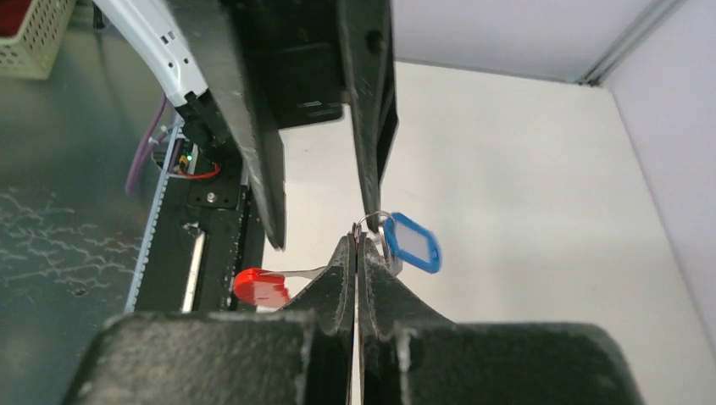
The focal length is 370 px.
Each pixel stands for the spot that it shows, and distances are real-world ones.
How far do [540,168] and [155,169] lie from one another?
25.90 inches

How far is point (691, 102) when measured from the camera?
24.75 inches

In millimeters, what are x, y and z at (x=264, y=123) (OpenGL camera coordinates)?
(-44, 37, -172)

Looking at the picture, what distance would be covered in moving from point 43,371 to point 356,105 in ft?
1.683

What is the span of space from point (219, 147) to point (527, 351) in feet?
1.799

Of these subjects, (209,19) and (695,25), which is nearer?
(209,19)

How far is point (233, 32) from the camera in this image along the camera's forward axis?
14.6cm

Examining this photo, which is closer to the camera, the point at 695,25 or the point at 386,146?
the point at 386,146

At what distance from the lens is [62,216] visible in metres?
0.502

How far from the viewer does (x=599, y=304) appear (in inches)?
22.61

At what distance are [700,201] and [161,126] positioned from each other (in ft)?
2.957

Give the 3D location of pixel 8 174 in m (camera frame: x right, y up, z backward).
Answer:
(-0.496, 0.040, -0.517)

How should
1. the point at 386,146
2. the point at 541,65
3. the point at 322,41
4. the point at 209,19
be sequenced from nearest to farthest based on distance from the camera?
the point at 209,19
the point at 322,41
the point at 386,146
the point at 541,65

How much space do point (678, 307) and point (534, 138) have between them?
36.8 centimetres

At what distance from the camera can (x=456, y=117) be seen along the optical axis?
0.696 meters

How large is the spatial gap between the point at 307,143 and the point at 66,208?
0.357 m

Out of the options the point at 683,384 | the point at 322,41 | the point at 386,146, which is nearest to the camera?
the point at 322,41

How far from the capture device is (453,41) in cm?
76.3

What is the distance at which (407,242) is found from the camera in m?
0.175

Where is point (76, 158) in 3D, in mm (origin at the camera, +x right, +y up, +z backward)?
(-419, 65, -541)

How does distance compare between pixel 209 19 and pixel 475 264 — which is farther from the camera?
pixel 475 264

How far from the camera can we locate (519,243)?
0.599 m

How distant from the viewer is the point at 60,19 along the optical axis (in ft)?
2.033
